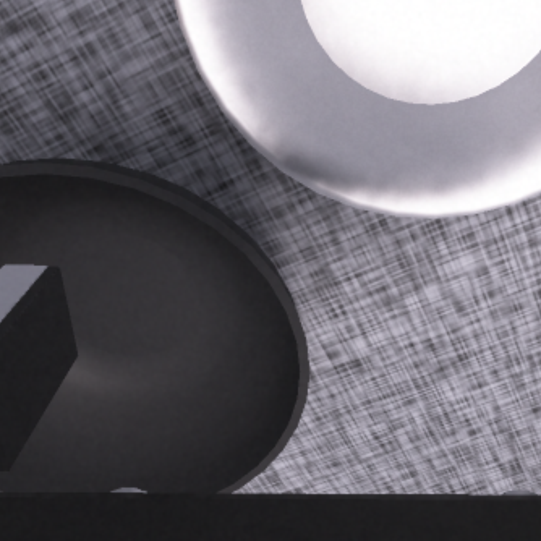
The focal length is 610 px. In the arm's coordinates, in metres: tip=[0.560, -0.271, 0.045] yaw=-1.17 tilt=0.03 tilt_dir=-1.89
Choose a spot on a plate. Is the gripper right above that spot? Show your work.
Plate: pixel (439, 46)
Going straight down, the gripper lands at: (325, 172)
Error right in the picture: about 0.033 m
Error up in the picture: about 0.034 m
Picture right, in the arm's axes = (cos(yaw), sin(yaw)) = (cos(-1.17), sin(-1.17)) = (0.390, -0.921)
Picture up, in the arm's axes = (-sin(yaw), cos(yaw)) = (0.921, 0.390)
Move = error right * picture right + error up * picture up = 0.033 * (0.390, -0.921) + 0.034 * (0.921, 0.390) = (0.044, -0.017) m
New position = tip + move = (0.560, -0.271) + (0.044, -0.017) = (0.604, -0.288) m
Length of the move = sqrt(0.044^2 + (-0.017)^2) = 0.047 m
Lined up (within 0.02 m)? 0.047 >= 0.02, so no
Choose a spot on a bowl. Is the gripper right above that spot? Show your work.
Bowl: pixel (141, 319)
Going straight down, the gripper lands at: (325, 172)
Error right in the picture: about -0.065 m
Error up in the picture: about -0.063 m
Picture right, in the arm's axes = (cos(yaw), sin(yaw)) = (cos(-1.17), sin(-1.17)) = (0.390, -0.921)
Picture up, in the arm's axes = (-sin(yaw), cos(yaw)) = (0.921, 0.390)
Move = error right * picture right + error up * picture up = -0.065 * (0.390, -0.921) + (-0.063) * (0.921, 0.390) = (-0.083, 0.035) m
New position = tip + move = (0.560, -0.271) + (-0.083, 0.035) = (0.477, -0.236) m
Length of the move = sqrt((-0.083)^2 + 0.035^2) = 0.090 m
Lined up (within 0.02 m)? 0.090 >= 0.02, so no
